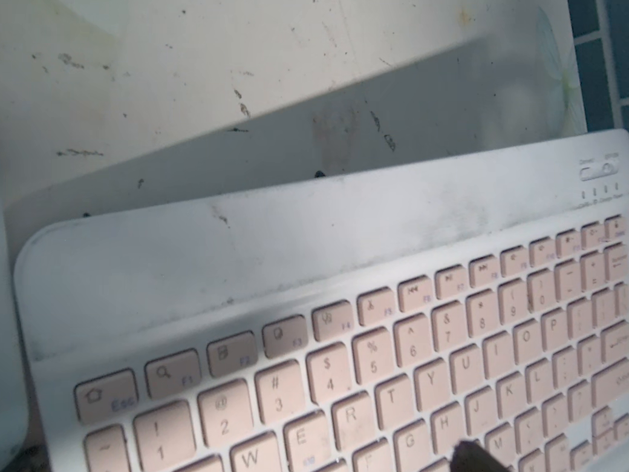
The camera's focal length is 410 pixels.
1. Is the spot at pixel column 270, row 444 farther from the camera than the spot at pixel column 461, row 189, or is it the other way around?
spot at pixel column 461, row 189
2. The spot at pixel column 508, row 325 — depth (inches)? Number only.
6.6
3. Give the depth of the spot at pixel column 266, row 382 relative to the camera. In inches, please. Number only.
4.3
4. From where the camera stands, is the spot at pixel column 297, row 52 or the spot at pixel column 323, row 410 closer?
spot at pixel column 323, row 410
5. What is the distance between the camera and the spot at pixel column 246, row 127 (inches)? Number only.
5.0
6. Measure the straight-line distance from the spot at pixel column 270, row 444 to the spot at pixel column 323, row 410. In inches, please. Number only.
0.7
